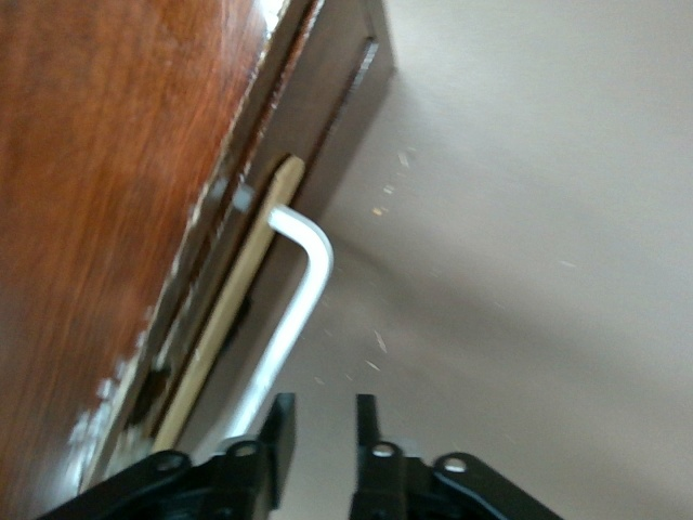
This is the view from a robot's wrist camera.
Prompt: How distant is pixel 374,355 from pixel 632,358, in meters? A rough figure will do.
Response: 0.19

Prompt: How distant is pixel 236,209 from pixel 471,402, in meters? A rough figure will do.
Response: 0.28

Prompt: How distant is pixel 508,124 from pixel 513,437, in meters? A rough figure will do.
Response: 0.25

